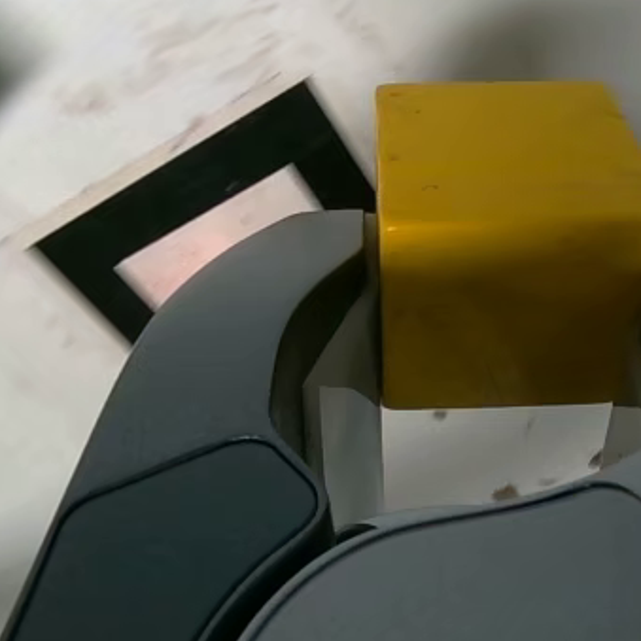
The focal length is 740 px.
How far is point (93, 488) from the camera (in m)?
0.073
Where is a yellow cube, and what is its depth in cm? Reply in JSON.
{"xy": [522, 208], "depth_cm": 9.6}
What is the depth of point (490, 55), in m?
0.187
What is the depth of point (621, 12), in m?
0.182
